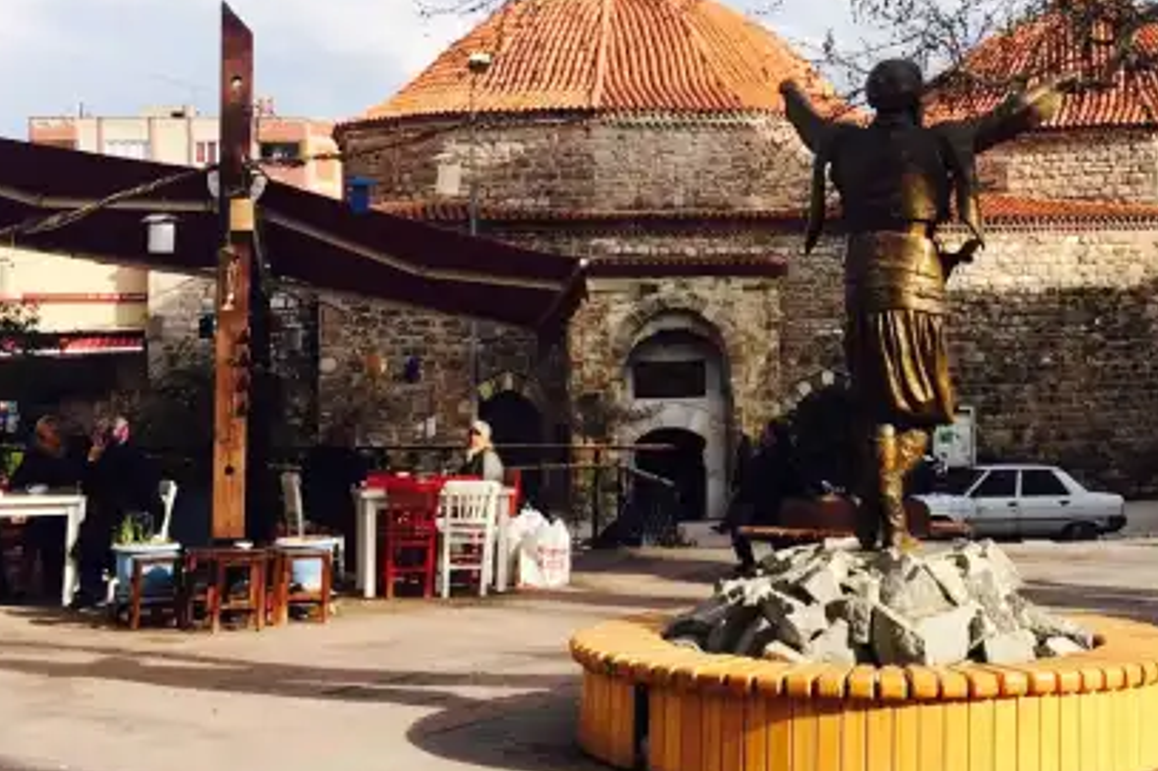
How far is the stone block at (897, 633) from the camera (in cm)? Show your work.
Edge pixels: (887, 607), (887, 665)
Physical size ≈ 19.4 cm
Size in the image = 665 - 607 = 58 px
Focal length ≈ 2000 px
Depth = focal length · physical size / size in the image = 2000 · 19.4 / 58 = 669.0 cm
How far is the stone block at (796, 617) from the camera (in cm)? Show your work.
Edge pixels: (763, 603), (827, 629)
Physical size ≈ 23.4 cm
Size in the image = √((827 - 763)² + (629 - 603)²) = 69 px
Depth = focal length · physical size / size in the image = 2000 · 23.4 / 69 = 678.3 cm
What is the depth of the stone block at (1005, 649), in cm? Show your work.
Edge pixels: (981, 651), (1037, 642)
Physical size ≈ 19.3 cm
Size in the image = √((1037 - 981)² + (651 - 642)²) = 57 px
Depth = focal length · physical size / size in the image = 2000 · 19.3 / 57 = 677.2 cm
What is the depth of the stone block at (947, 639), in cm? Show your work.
Edge pixels: (913, 628), (971, 628)
Physical size ≈ 19.3 cm
Size in the image = 971 - 913 = 58 px
Depth = focal length · physical size / size in the image = 2000 · 19.3 / 58 = 665.5 cm
